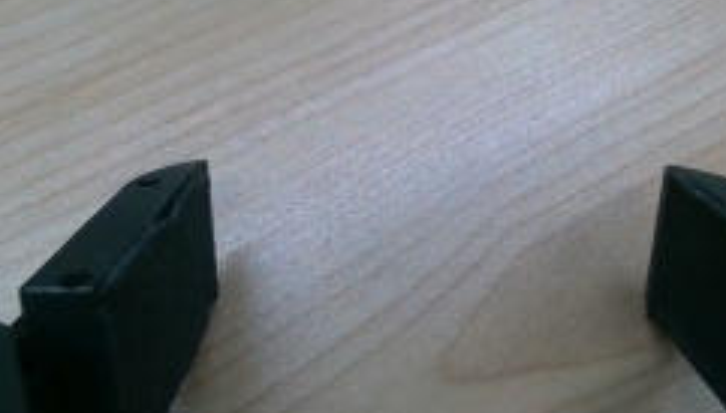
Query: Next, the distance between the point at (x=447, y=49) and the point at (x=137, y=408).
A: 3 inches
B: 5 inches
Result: A
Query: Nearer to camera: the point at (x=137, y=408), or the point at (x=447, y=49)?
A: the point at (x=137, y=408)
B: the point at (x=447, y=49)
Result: A
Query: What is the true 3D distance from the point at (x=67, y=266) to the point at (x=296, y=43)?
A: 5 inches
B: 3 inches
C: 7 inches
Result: B
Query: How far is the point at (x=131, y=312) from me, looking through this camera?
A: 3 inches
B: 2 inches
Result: A
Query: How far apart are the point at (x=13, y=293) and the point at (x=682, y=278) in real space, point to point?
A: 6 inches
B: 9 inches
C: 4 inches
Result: C
